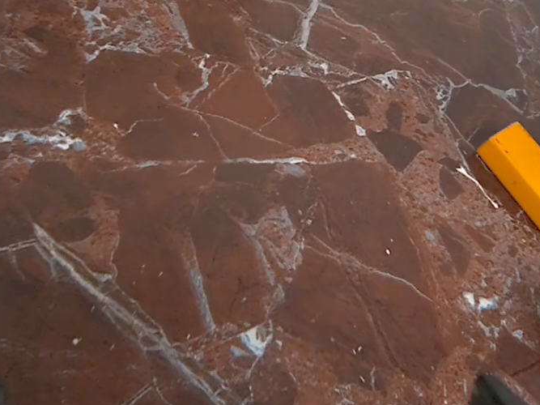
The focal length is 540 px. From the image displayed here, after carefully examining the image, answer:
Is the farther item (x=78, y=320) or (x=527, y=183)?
(x=527, y=183)

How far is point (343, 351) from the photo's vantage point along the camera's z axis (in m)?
0.233

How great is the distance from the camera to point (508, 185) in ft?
1.011

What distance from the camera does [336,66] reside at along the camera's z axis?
30.4 centimetres

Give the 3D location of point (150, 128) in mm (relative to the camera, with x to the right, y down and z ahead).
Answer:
(-54, -32, 242)

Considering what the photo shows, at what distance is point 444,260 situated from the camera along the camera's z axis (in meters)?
0.272

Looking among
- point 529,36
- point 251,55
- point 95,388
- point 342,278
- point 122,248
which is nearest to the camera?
point 95,388

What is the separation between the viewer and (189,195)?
0.772ft

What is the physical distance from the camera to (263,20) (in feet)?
0.981

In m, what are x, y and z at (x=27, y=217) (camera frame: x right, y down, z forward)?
(-0.092, 0.005, 0.205)

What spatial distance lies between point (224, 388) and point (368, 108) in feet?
0.518

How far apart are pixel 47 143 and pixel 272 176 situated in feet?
0.328

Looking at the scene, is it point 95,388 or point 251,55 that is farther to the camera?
point 251,55

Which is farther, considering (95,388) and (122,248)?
(122,248)

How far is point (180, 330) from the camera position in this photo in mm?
210

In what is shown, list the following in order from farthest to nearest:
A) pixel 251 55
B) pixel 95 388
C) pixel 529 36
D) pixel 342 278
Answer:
pixel 529 36
pixel 251 55
pixel 342 278
pixel 95 388

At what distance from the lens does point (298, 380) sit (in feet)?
0.723

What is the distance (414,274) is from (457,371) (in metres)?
0.039

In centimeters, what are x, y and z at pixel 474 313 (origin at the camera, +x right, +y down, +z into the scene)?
(9.1, 4.4, 26.5)

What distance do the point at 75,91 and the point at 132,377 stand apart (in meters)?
0.114

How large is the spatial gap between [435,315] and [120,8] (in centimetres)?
20.2

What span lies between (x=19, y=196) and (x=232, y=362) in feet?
0.325

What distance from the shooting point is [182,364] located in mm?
206
